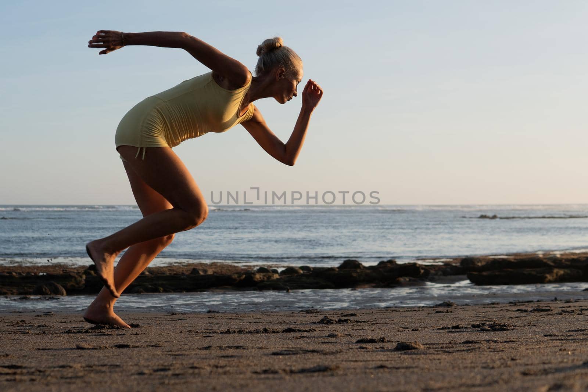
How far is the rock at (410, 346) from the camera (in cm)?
275.6
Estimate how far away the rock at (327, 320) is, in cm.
460.5
